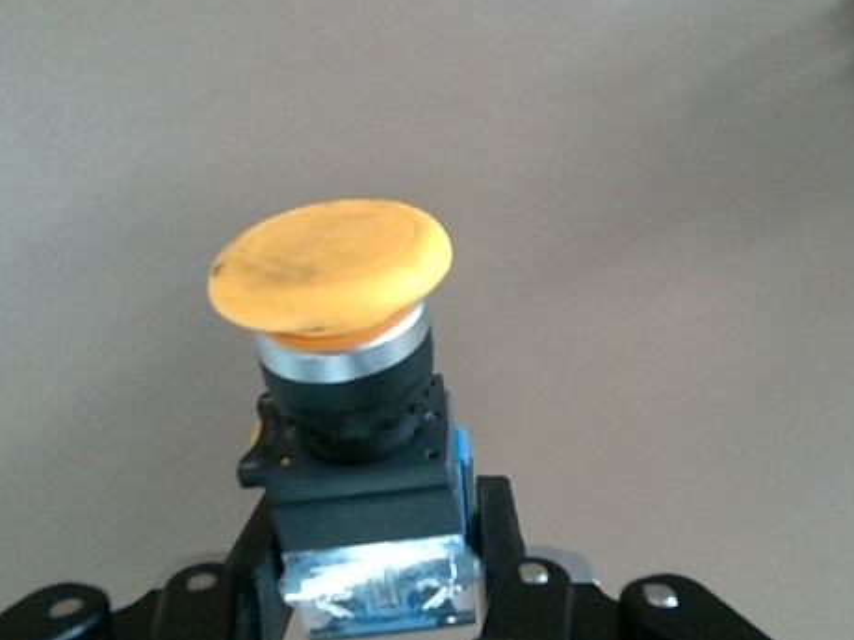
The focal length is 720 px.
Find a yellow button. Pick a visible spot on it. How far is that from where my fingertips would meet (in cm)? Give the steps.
Where the fingertips would meet: at (389, 517), depth ~ 16.4 cm
Yellow button: at (331, 269), depth ~ 10.7 cm
Ahead = object depth - fingertip depth = 10.7 - 16.4 = -5.7 cm
Right of the fingertips ~ -0.5 cm
Down from the fingertips ~ -5.9 cm
Straight-line distance = sqrt(ahead**2 + right**2 + down**2) = sqrt((-5.7)**2 + (-0.5)**2 + (-5.9)**2) = 8.2 cm
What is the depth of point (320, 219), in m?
0.120
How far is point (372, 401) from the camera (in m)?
0.113
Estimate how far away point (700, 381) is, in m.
0.293
